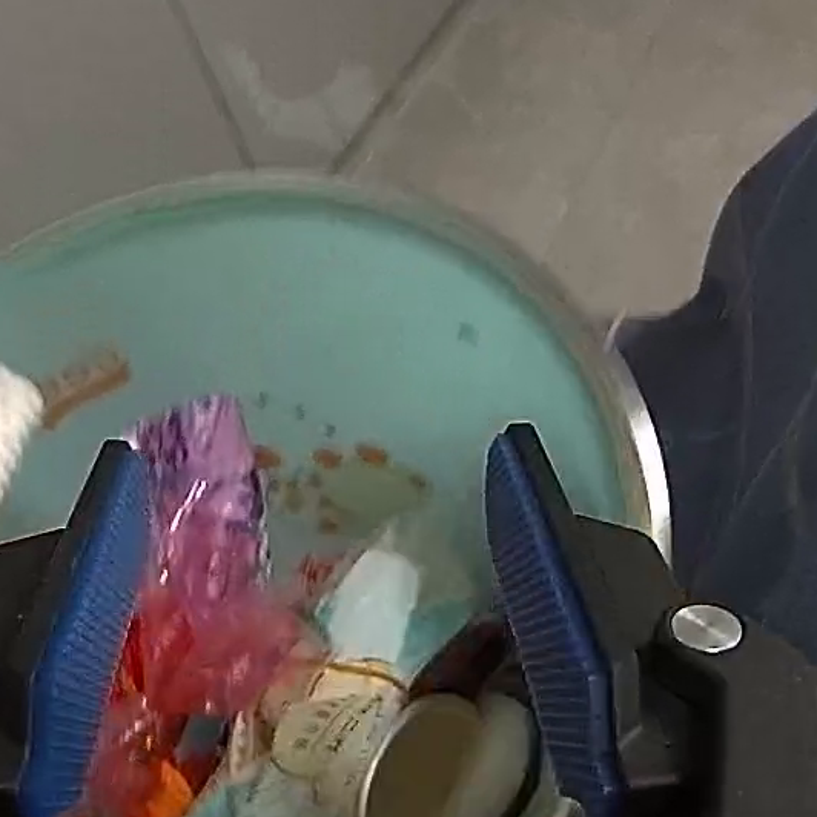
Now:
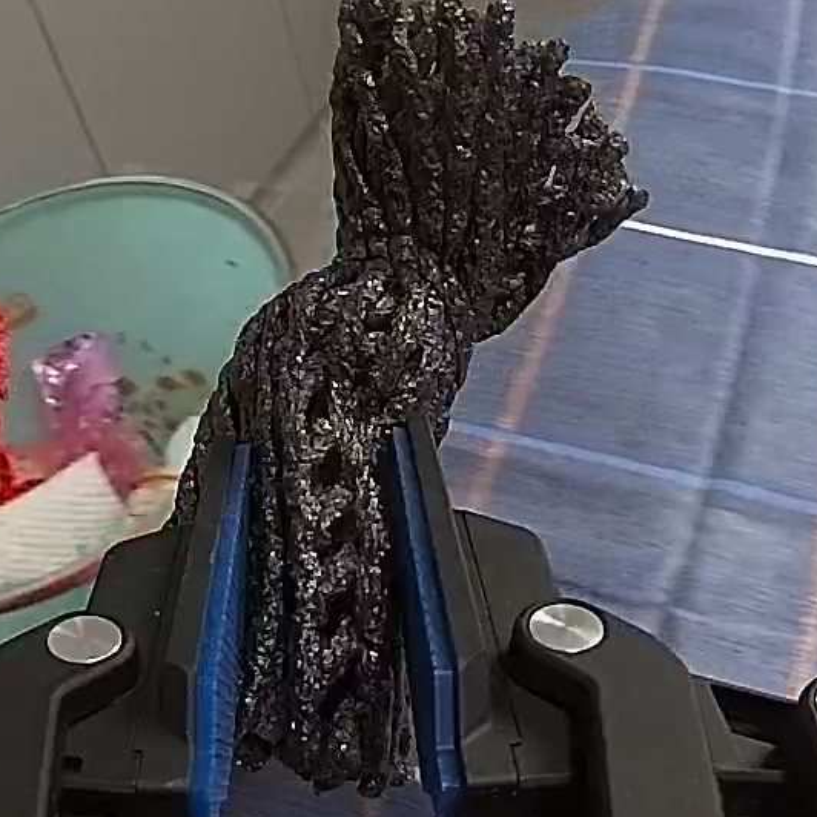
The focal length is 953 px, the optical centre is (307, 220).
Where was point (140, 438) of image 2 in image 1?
[303, 588]
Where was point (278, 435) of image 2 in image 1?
moved
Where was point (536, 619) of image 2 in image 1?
on the gripper
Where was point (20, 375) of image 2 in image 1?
hidden
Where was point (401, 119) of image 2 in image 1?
moved
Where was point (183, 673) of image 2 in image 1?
on the gripper
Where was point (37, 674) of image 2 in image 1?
on the gripper
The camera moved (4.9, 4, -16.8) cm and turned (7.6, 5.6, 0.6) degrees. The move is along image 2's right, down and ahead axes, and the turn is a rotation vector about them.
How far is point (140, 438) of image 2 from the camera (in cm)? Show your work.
In image 1: (303, 588)
Lens distortion: too large to triangulate
Depth by eye ~ 40.3 cm
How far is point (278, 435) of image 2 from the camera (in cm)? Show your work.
In image 1: it moved, so can't triangulate
Depth by eye ~ 11.4 cm
